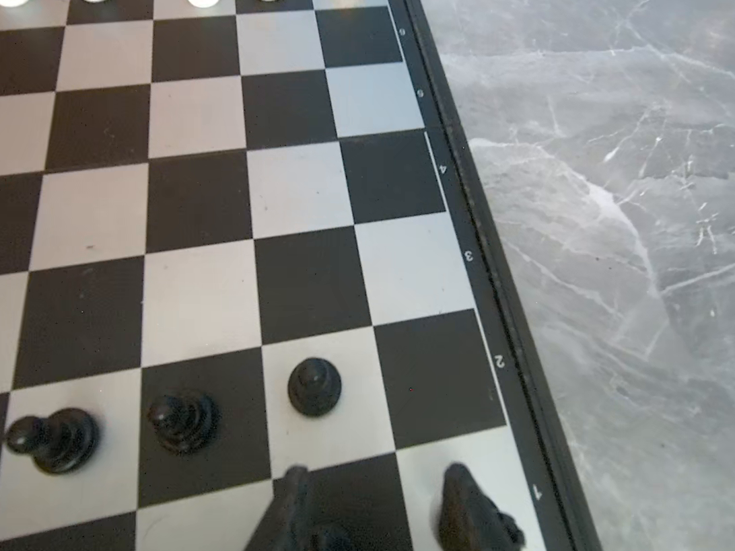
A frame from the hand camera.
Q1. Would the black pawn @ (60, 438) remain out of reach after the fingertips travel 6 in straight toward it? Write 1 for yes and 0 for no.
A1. 0

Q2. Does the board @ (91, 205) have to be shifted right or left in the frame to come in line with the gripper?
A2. right

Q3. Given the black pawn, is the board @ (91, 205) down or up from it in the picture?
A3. up

